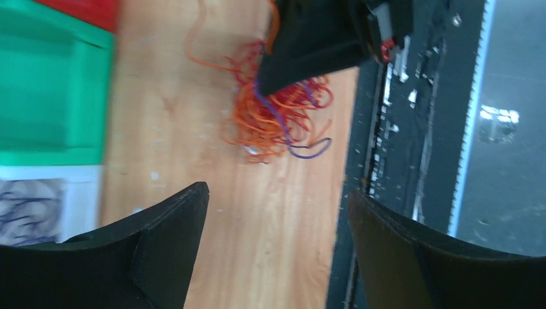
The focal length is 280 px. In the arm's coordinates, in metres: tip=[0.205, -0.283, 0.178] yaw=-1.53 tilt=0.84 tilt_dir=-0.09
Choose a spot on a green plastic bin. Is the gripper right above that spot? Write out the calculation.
Green plastic bin: at (55, 48)
Where the gripper would land: (257, 167)
Gap right in the image ≈ -0.198 m
Gap up in the image ≈ 0.114 m
Image right, in the arm's axes = (cos(yaw), sin(yaw)) = (cos(-1.53), sin(-1.53)) = (0.041, -0.999)
Image up, in the arm's axes = (-sin(yaw), cos(yaw)) = (0.999, 0.041)
Move = gap right × image right + gap up × image up = -0.198 × (0.041, -0.999) + 0.114 × (0.999, 0.041) = (0.106, 0.202) m
New position = tip + move = (0.205, -0.283) + (0.106, 0.202) = (0.311, -0.081) m
Distance to move = √(0.106² + 0.202²) = 0.228 m
Lined up (within 0.02 m)? 0.228 ≥ 0.02, so no
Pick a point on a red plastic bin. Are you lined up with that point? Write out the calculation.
Red plastic bin: at (97, 12)
Where the gripper would land: (257, 167)
Gap right in the image ≈ -0.142 m
Gap up in the image ≈ 0.135 m
Image right, in the arm's axes = (cos(yaw), sin(yaw)) = (cos(-1.53), sin(-1.53)) = (0.041, -0.999)
Image up, in the arm's axes = (-sin(yaw), cos(yaw)) = (0.999, 0.041)
Move = gap right × image right + gap up × image up = -0.142 × (0.041, -0.999) + 0.135 × (0.999, 0.041) = (0.129, 0.147) m
New position = tip + move = (0.205, -0.283) + (0.129, 0.147) = (0.334, -0.136) m
Distance to move = √(0.129² + 0.147²) = 0.196 m
Lined up (within 0.02 m)? 0.196 ≥ 0.02, so no
